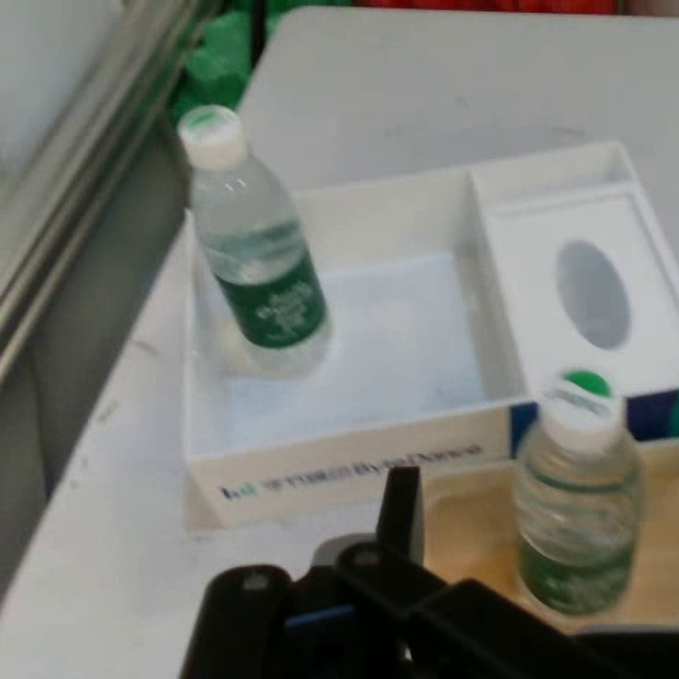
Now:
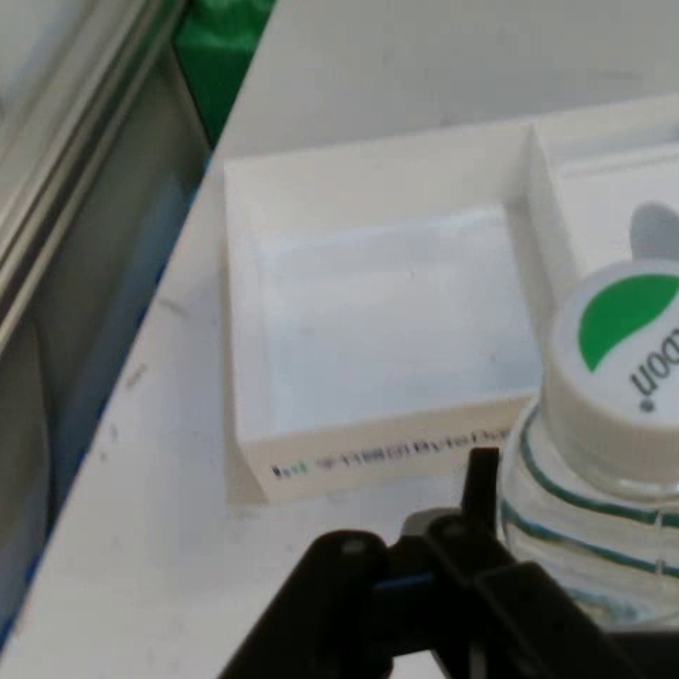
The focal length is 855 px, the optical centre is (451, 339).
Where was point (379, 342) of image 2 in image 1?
[332, 376]
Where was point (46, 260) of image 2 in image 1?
[37, 311]
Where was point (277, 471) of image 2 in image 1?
[226, 493]
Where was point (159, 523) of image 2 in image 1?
[121, 546]
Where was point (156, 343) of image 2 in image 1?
[128, 382]
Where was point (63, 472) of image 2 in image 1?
hidden
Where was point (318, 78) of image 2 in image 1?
[289, 139]
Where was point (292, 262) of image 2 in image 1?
hidden
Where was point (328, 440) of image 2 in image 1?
[270, 461]
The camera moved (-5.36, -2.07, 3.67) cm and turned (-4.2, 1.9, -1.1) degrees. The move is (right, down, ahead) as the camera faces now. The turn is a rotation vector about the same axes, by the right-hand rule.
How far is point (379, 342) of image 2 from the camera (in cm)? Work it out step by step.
Same point in image 1: (332, 376)
Lens distortion: small
With the camera's turn undone = (332, 376) rotated by (4.2, -1.9, 1.1) degrees = (303, 311)
Shift in x = 303 - 379 = -76 px
Pixels from centre = 303 - 451 = -148 px
Depth = (focal length · move right - pixels from centre · move ahead) / shift = (855 · (-5.36) - (-148) · 3.67) / (-76) = (-4582.8 - (-543.16)) / (-76) = -4039.64 / (-76) = 53.2 cm
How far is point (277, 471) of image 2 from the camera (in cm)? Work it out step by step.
Same point in image 1: (226, 493)
Lens distortion: small
With the camera's turn undone = (226, 493) rotated by (4.2, -1.9, 1.1) degrees = (196, 426)
Shift in x = 196 - 277 = -81 px
Pixels from centre = 196 - 451 = -255 px
Depth = (focal length · move right - pixels from centre · move ahead) / shift = (855 · (-5.36) - (-255) · 3.67) / (-81) = (-4582.8 - (-935.85)) / (-81) = -3646.95 / (-81) = 45.0 cm
